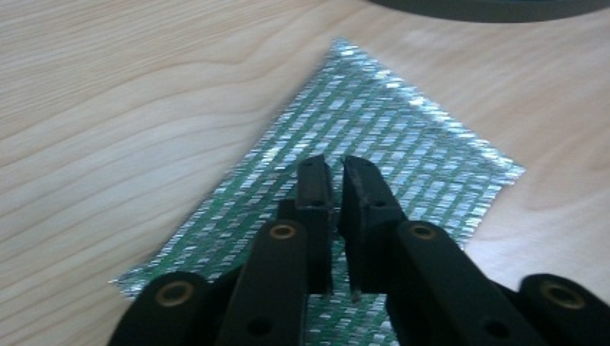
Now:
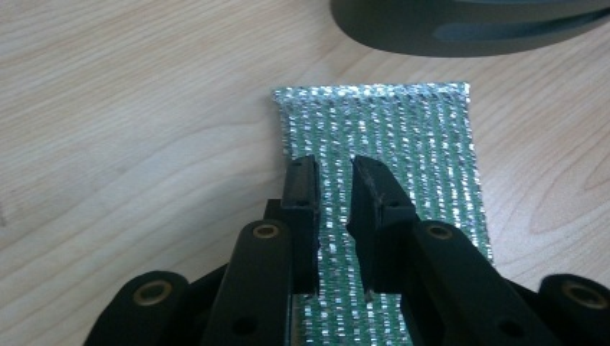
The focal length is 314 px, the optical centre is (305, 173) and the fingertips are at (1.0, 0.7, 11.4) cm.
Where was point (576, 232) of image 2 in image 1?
[577, 216]
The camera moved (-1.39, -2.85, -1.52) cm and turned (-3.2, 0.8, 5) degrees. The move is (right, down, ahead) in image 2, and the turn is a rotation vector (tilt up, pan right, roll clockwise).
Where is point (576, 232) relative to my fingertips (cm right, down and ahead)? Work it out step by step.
Same point in image 1: (577, 216)
Lens distortion: small
With the camera's turn undone = (577, 216) rotated by (3.2, -0.8, -5) degrees = (570, 175)
Shift in y = 175 − 232 = -57 px
Pixels from centre = 175 − 173 = 2 px
Depth = (focal length × move down − pixels from centre × move ahead) / shift = (314 × (-2.85) − 2 × (-1.52)) / (-57) = (-894.9 − (-3.04)) / (-57) = -891.86 / (-57) = 15.6 cm
Right of the camera ≈ 13.6 cm
Down from the camera ≈ 3.0 cm
Offset = (right, down, depth) − fingertips = (13.6, 3.0, 15.6) − (1.0, 0.7, 11.4) = (12.6, 2.3, 4.2) cm
Between the fingers? no
